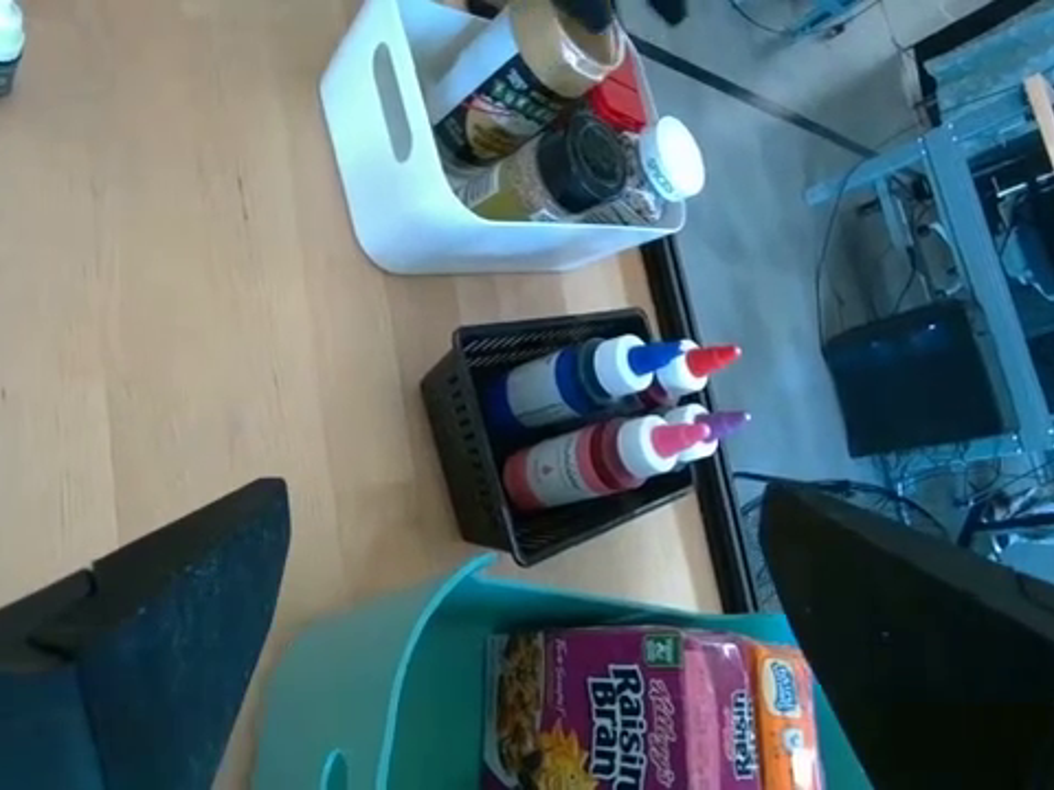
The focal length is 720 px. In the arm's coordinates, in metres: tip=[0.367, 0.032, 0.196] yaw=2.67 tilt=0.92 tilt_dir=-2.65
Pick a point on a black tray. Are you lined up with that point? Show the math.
Black tray: at (492, 470)
Spot straight below the gripper: (154, 593)
Error right in the picture ≈ 0.127 m
Error up in the picture ≈ 0.058 m
Picture right, in the arm's axes = (cos(yaw), sin(yaw)) = (cos(2.67), sin(2.67)) = (-0.891, 0.454)
Picture up, in the arm's axes = (-sin(yaw), cos(yaw)) = (-0.454, -0.891)
Move = error right × picture right + error up × picture up = 0.127 × (-0.891, 0.454) + 0.058 × (-0.454, -0.891) = (-0.139, 0.006) m
Goal = tip + move = (0.367, 0.032) + (-0.139, 0.006) = (0.228, 0.038) m
Length of the move = √((-0.139)² + 0.006²) = 0.139 m
Lined up (within 0.02 m)? 0.139 ≥ 0.02, so no
